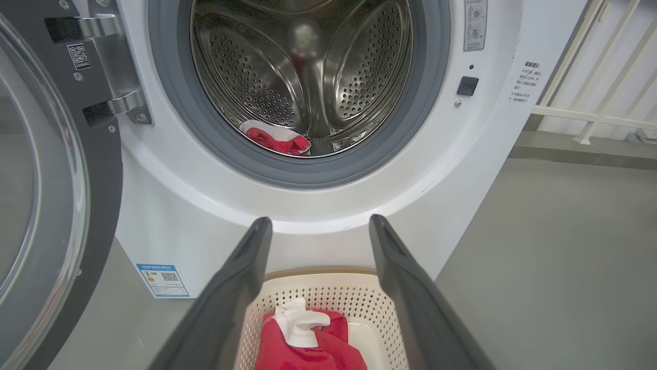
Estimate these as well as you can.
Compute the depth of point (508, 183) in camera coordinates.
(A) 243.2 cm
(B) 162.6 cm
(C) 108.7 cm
(C)
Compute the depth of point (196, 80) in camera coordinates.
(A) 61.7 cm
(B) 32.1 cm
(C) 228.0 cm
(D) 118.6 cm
(B)
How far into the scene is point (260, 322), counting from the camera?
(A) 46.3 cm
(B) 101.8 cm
(A)
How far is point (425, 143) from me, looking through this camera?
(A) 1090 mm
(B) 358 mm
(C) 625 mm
(B)
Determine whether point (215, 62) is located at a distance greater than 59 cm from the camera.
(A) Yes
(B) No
(B)
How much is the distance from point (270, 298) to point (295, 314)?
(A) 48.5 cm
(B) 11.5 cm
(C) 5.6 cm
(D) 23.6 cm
(C)
